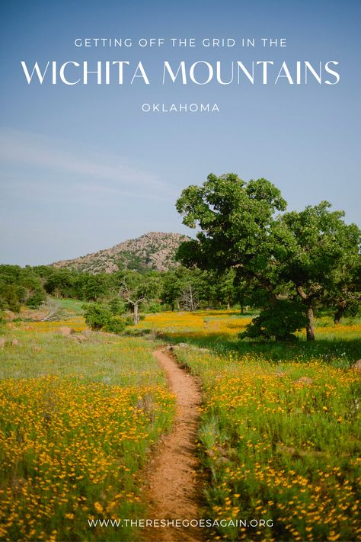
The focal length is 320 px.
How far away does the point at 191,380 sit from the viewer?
1352 centimetres

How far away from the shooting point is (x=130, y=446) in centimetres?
711

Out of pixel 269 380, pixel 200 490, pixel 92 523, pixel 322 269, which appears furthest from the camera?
pixel 322 269

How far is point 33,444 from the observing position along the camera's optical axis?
7.14 m

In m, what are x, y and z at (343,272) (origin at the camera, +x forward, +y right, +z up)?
(23.05, 11.87, -0.11)

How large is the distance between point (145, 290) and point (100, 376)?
116 feet

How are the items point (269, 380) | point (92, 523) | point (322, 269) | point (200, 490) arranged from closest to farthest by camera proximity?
point (92, 523) → point (200, 490) → point (269, 380) → point (322, 269)

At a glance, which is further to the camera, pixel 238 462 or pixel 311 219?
pixel 311 219

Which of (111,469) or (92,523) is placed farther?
(111,469)

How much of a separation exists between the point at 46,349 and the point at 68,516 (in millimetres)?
17665

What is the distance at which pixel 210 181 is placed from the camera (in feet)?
65.9

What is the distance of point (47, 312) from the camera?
62188mm

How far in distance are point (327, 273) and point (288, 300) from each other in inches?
119

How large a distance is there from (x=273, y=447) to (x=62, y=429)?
5008 millimetres

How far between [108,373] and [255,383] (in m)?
6.25

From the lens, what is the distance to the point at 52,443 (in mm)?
6902

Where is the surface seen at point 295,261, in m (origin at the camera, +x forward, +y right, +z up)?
(19.81, 7.21, 0.57)

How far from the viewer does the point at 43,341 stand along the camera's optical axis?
82.0 ft

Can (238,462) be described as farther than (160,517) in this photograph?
Yes

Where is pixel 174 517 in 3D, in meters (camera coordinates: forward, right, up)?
(5.35, -0.10, -4.16)

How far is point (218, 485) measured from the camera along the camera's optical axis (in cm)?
589

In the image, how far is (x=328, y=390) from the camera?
9.82m

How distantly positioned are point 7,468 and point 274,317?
1679 centimetres
